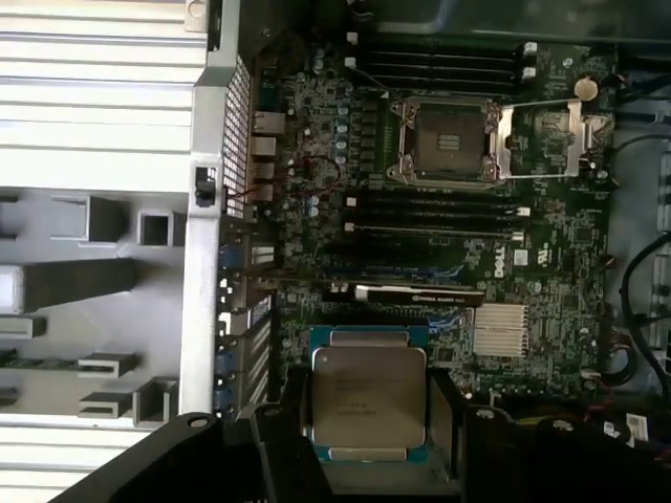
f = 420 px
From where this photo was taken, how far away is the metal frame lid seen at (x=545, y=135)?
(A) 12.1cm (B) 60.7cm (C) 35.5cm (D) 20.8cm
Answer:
C
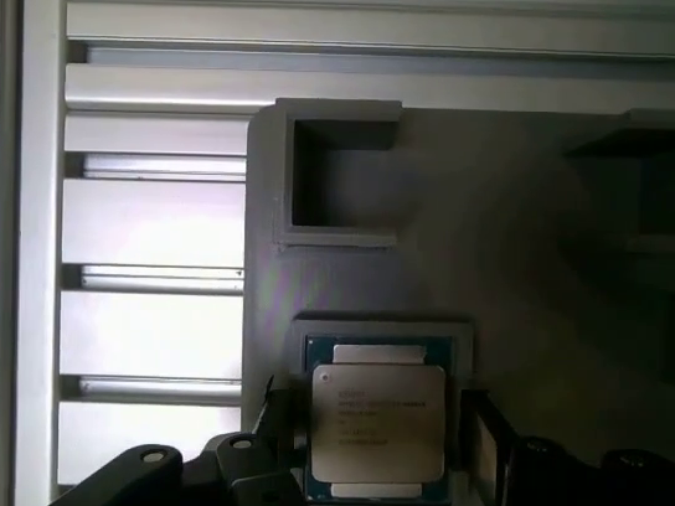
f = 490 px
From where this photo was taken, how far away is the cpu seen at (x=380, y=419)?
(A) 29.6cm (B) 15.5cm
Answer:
B
